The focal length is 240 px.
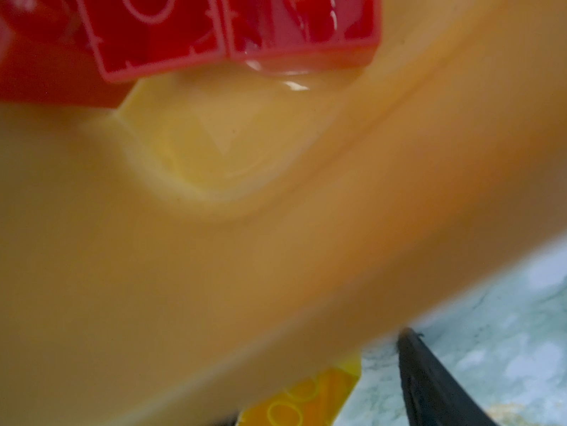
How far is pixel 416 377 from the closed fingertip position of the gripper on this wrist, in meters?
0.04

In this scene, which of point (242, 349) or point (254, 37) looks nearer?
point (254, 37)

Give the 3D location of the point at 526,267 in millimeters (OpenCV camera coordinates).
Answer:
(84, 18, 70)

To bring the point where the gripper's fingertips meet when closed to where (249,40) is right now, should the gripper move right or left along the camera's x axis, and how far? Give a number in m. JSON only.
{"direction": "left", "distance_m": 0.022}

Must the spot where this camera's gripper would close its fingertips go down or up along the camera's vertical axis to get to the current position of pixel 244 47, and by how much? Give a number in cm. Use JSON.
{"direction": "up", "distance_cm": 8.2}

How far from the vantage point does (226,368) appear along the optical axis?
0.251 ft

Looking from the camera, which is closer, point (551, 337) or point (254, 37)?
point (254, 37)

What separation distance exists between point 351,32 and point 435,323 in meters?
0.10

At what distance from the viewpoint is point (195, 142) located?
87 mm

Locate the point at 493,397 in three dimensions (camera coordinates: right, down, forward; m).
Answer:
(0.087, 0.073, 0.088)

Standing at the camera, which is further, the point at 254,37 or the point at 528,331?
the point at 528,331

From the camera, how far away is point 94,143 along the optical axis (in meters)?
0.09

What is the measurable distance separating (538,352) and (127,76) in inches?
6.13

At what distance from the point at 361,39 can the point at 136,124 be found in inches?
3.14

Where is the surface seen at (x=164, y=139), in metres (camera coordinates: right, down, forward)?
(-0.040, -0.024, 0.090)

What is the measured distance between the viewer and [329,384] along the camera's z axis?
0.259ft

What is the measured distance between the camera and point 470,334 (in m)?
0.08

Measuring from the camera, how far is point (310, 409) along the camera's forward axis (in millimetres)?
84

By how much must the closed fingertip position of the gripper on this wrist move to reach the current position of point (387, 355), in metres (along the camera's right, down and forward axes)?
(0.029, 0.007, 0.000)

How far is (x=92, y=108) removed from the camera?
3.58 inches

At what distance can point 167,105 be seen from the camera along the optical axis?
8.6 cm

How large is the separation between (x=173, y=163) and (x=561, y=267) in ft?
0.46

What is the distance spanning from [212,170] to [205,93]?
0.076ft

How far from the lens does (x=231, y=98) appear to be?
0.259 feet
